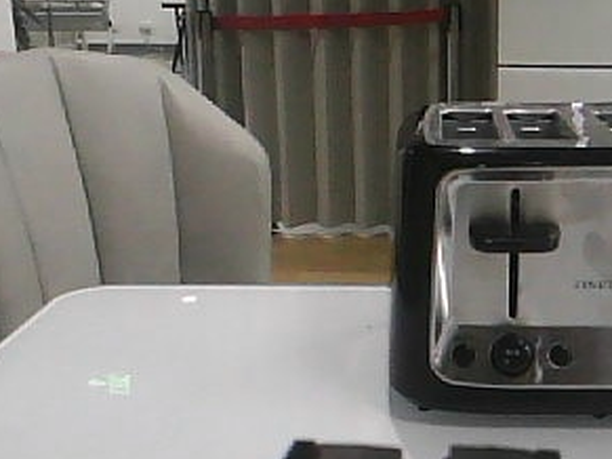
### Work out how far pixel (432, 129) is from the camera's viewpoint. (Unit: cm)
It's roughly 68.8 centimeters from the lens.

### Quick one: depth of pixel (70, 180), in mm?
That's 1612 millimeters.

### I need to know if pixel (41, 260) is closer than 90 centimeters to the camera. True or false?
false

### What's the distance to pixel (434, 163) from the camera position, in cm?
Around 60.8 centimeters.

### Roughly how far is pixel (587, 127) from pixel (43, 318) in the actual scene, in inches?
Estimated: 18.5 inches.

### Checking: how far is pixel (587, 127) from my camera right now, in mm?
It's roughly 701 millimeters from the lens.

